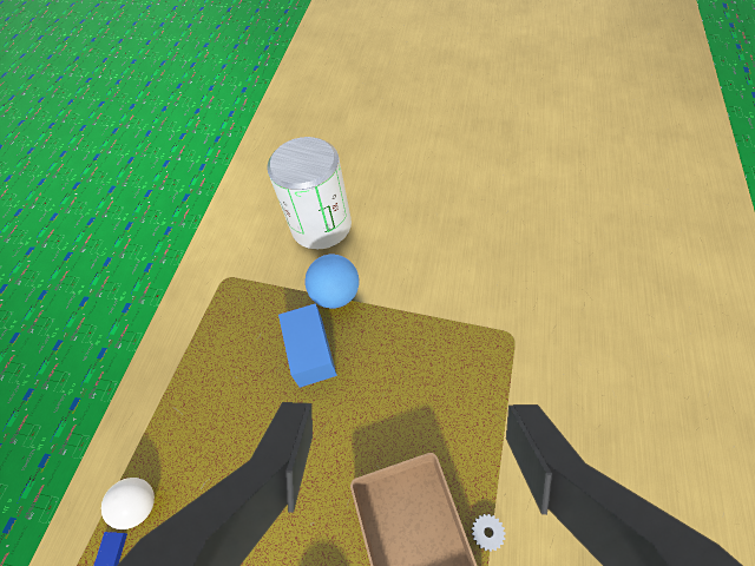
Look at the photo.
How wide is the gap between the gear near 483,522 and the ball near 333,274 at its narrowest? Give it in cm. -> 23
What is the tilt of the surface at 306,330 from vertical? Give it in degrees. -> 90
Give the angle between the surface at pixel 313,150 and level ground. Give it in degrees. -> 0
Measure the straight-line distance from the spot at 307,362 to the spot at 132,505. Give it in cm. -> 18
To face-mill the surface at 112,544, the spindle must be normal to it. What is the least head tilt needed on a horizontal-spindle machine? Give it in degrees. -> 89
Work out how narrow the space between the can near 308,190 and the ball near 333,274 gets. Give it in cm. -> 4
